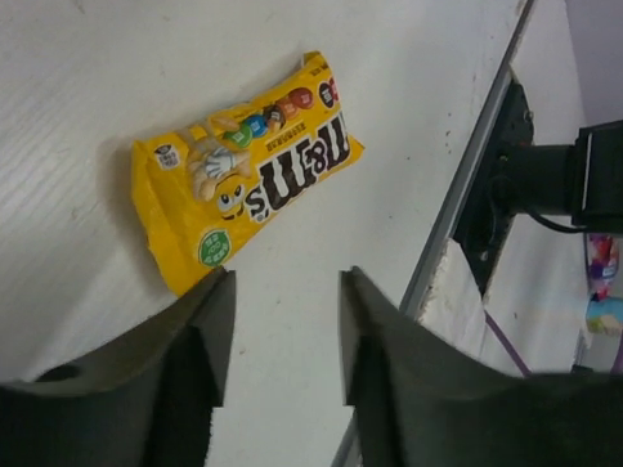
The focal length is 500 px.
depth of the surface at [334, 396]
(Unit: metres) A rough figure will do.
0.30 metres.
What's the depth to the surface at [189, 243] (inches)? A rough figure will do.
I'd say 8 inches.
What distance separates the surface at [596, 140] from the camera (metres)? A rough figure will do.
Roughly 0.38 metres from the viewpoint.
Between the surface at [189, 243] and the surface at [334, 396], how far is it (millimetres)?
~155 millimetres
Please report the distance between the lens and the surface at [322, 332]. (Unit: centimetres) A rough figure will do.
About 29 centimetres.
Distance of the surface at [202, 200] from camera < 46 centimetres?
Yes.
